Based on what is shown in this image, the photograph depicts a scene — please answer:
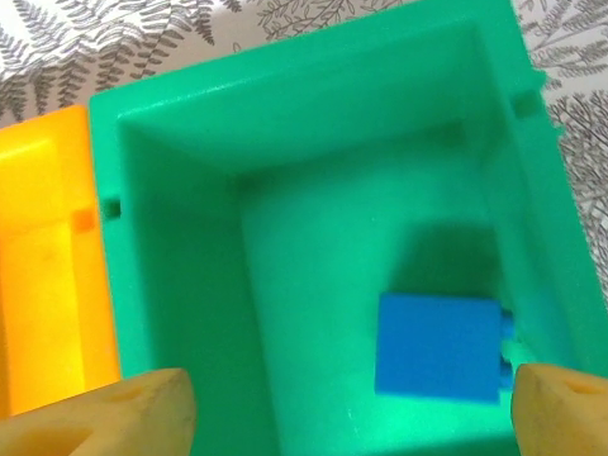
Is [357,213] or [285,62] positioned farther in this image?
[357,213]

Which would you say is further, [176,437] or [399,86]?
[399,86]

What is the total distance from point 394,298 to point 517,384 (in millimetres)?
69

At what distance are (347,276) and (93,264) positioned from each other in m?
0.093

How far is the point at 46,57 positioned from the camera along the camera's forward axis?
25.2cm

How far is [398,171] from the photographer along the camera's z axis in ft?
0.637

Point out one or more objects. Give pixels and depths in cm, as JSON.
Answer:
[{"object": "yellow-orange bin", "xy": [14, 202], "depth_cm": 19.1}, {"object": "green bin", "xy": [318, 88], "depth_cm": 14.1}]

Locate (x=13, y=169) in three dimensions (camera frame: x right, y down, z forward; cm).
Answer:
(-9.0, -1.9, 16.0)

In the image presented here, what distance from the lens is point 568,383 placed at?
7.8 cm

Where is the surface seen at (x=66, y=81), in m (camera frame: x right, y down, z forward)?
(-0.116, -0.072, 0.247)

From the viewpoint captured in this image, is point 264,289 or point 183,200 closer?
point 183,200

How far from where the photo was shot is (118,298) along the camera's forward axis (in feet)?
0.446

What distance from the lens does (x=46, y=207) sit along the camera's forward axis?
0.675 feet

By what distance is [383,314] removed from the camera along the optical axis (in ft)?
0.521

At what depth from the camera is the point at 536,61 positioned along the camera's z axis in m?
0.186

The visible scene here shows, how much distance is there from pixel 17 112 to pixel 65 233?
7.2 centimetres

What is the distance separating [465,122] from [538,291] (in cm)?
8.0

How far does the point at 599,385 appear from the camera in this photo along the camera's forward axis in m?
0.077
